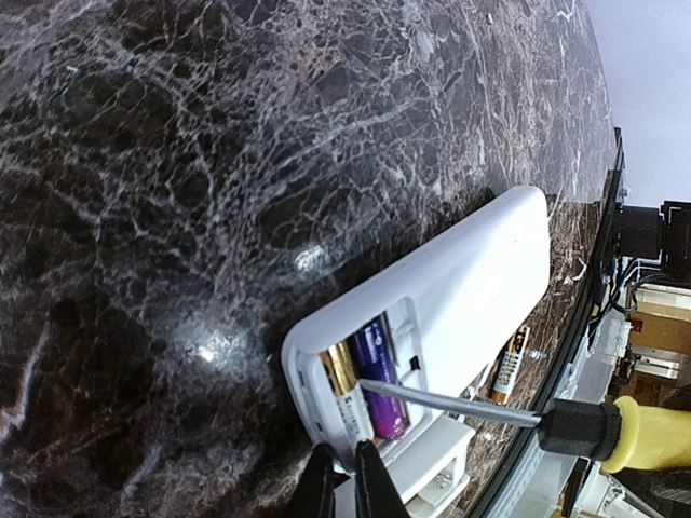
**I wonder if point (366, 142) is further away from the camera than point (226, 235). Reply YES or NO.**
YES

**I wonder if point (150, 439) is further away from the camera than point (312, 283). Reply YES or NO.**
NO

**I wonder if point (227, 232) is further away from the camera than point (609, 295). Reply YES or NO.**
NO

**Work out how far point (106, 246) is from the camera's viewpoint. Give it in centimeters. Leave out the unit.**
6.1

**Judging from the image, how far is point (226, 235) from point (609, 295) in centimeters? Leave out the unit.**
46.0

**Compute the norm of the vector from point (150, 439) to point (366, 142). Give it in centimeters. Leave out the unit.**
9.3

